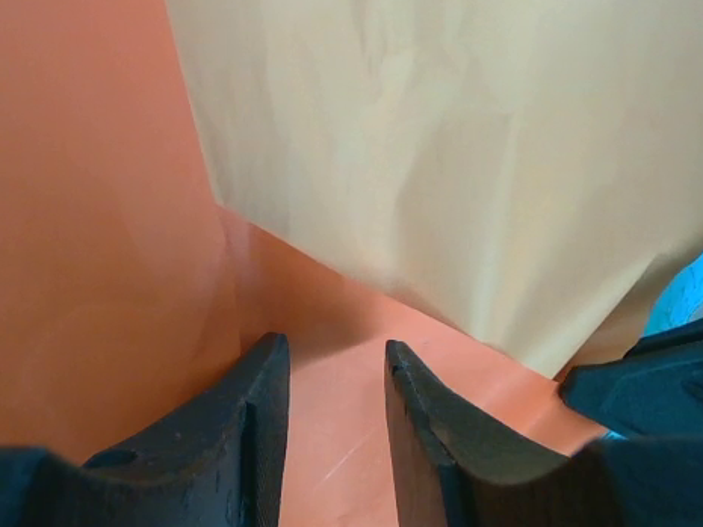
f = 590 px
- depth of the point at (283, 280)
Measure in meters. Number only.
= 0.146
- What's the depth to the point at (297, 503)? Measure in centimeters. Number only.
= 16.0
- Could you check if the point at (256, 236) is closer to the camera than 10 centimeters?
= no
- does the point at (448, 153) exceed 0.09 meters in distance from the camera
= yes
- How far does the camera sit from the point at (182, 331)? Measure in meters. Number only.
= 0.133
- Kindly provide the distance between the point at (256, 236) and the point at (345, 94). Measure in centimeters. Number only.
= 4.2
